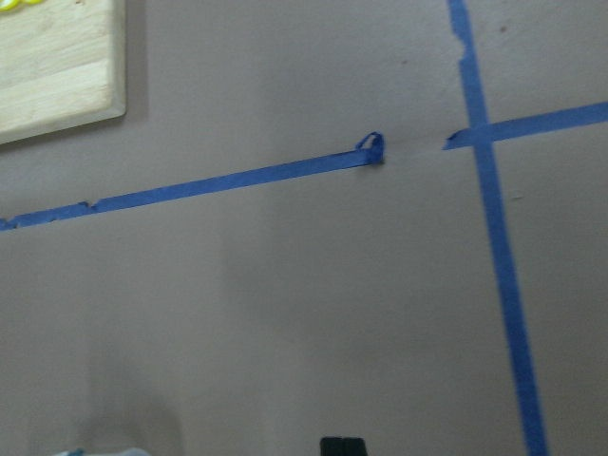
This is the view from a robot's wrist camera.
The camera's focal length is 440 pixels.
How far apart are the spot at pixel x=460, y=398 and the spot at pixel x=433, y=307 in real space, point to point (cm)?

4.8 cm

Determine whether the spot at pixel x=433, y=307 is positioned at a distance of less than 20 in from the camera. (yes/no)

Yes

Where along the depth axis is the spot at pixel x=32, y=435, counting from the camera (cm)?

30.5 cm

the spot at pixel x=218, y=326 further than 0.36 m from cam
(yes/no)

No

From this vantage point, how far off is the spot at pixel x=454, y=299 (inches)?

9.1 in

